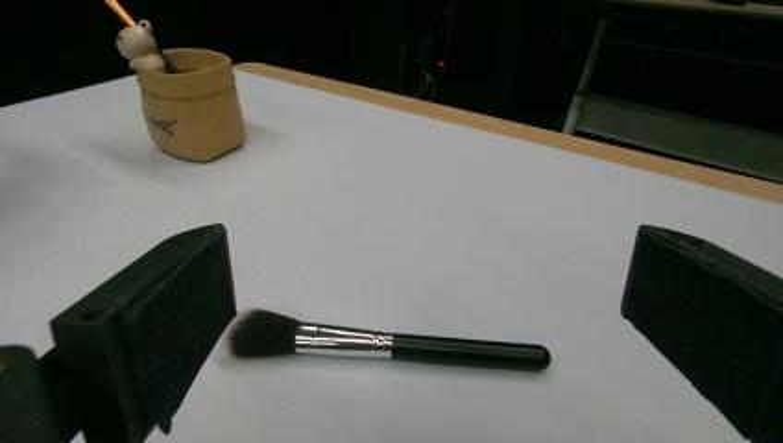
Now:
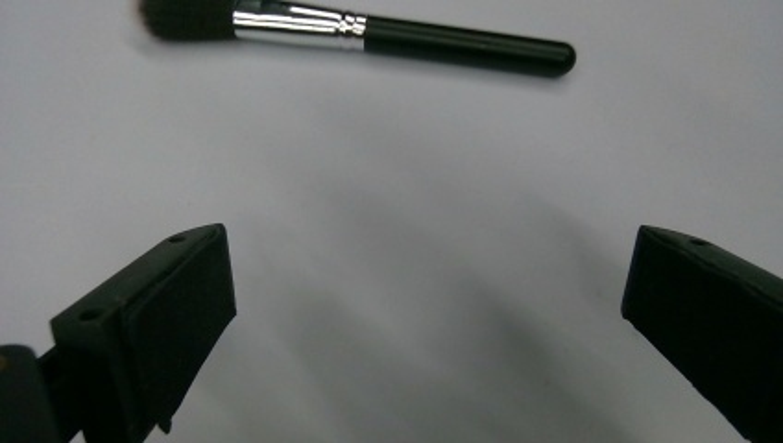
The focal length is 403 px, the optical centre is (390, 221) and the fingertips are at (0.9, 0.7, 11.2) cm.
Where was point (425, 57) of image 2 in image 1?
[437, 362]
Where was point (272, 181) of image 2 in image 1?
out of view
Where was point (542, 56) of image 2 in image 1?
[524, 356]
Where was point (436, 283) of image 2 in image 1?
out of view
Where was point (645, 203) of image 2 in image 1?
out of view
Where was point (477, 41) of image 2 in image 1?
[475, 348]
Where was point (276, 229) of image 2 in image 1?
out of view
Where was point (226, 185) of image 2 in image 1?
out of view
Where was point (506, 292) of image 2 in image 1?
out of view
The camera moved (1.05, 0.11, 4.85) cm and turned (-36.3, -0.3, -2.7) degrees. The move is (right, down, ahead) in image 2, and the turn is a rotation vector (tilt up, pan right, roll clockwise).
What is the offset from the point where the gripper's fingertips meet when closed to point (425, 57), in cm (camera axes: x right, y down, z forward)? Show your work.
Match in image 1: (437, 362)
Lens distortion: small
Corrected for the turn = (437, 362) rotated by (36.3, 0.3, 2.7) degrees = (438, 100)
Disparity in y = 100 − 57 = 43 px
Pixels from centre = 100 − 221 = -121 px
Depth = (focal length × move down − pixels from centre × move ahead) / disparity = (403 × 0.11 − (-121) × 4.85) / 43 = (44.33 − (-586.85)) / 43 = 631.18 / 43 = 14.7 cm
Right of the camera = (x − centre x) × depth / focal length = (425 − 390) × 14.7 / 403 = 1.3 cm
Down from the camera = (y − centre y) × depth / focal length = (57 − 221) × 14.7 / 403 = -6.0 cm
From the fingertips = (right, down, depth) − fingertips = (1.3, -6.0, 14.7) − (0.9, 0.7, 11.2) = (0.4, -6.7, 3.5) cm
Would closing now pinch that exact spot? no
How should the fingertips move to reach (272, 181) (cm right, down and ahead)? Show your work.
Match in image 1: out of view, so can't triangulate
Depth by eye ≈ 13.0 cm
Right of the camera = (x − centre x) × depth / focal length = (272 − 390) × 13.0 / 403 = -3.8 cm
Down from the camera = (y − centre y) × depth / focal length = (181 − 221) × 13.0 / 403 = -1.3 cm
From the fingertips = (right, down, depth) − fingertips = (-3.8, -1.3, 13.0) − (0.9, 0.7, 11.2) = (-4.7, -2.0, 1.8) cm
Would closing now pinch that exact spot? no
